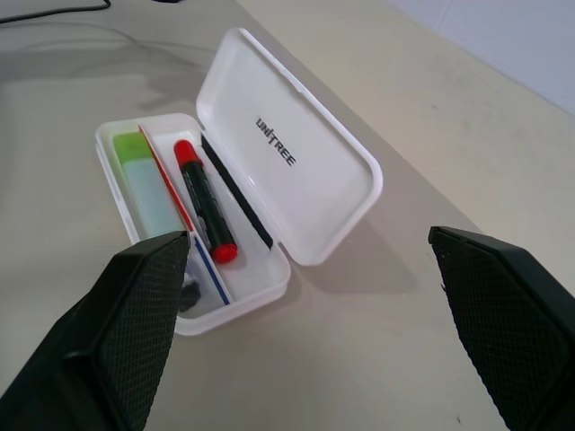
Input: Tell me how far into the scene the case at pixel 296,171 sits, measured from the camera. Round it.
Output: 10 inches
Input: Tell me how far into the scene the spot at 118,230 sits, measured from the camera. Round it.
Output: 10 inches
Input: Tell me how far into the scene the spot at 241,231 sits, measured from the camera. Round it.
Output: 11 inches
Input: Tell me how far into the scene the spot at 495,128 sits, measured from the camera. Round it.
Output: 19 inches
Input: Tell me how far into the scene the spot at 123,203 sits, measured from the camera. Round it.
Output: 10 inches
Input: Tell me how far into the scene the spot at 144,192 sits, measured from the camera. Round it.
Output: 11 inches
